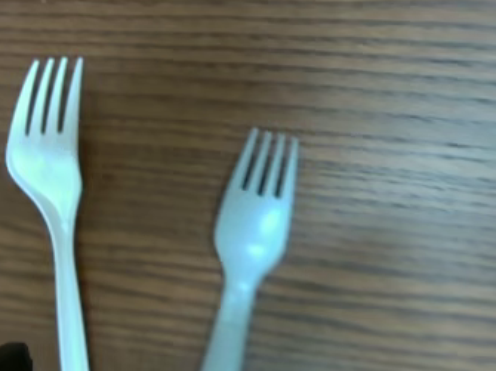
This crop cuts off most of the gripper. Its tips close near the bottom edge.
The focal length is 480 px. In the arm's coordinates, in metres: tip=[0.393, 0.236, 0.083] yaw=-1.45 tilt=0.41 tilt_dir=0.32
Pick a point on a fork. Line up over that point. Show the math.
Fork: at (253, 223)
Going straight down, the gripper lands at: (287, 273)
Gap right in the picture ≈ -0.012 m
Gap up in the picture ≈ 0.021 m
Picture right, in the arm's axes = (cos(yaw), sin(yaw)) = (cos(-1.45), sin(-1.45)) = (0.121, -0.993)
Picture up, in the arm's axes = (-sin(yaw), cos(yaw)) = (0.993, 0.121)
Move = gap right * picture right + gap up * picture up = -0.012 * (0.121, -0.993) + 0.021 * (0.993, 0.121) = (0.019, 0.014) m
Goal = tip + move = (0.393, 0.236) + (0.019, 0.014) = (0.412, 0.250) m
Distance to move = sqrt(0.019^2 + 0.014^2) = 0.024 m
Lined up already (within 0.02 m)? 0.024 >= 0.02, so no
